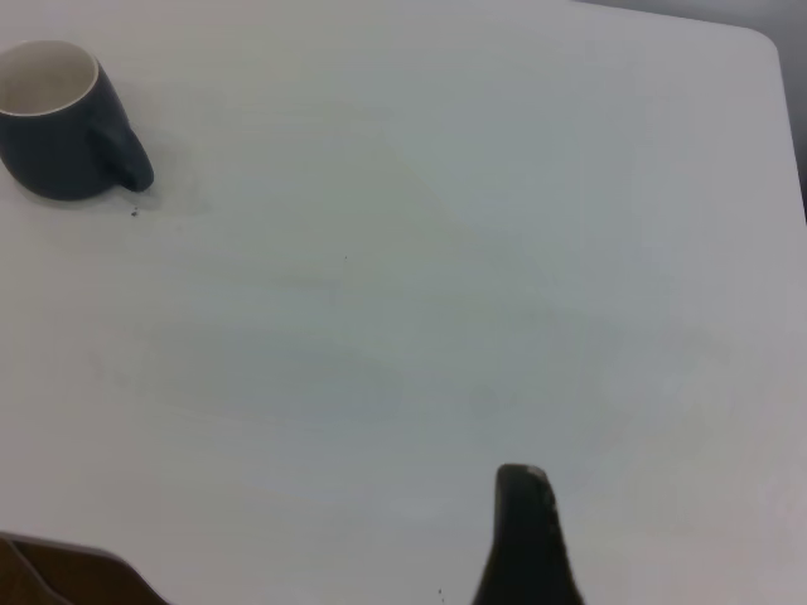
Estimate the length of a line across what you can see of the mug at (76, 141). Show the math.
Physical size ≈ 10.9 cm
Edges: (76, 46), (76, 199)
Size in pixels = 199 - 46 = 153 px
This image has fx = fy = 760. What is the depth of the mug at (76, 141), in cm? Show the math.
Depth = focal length · physical size / size in pixels = 760 · 10.9 / 153 = 54.1 cm
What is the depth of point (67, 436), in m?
0.486
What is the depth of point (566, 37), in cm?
70.9
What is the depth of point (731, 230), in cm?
60.1
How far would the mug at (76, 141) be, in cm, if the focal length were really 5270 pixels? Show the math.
Depth = focal length · physical size / size in pixels = 5270 · 10.9 / 153 = 375.4 cm
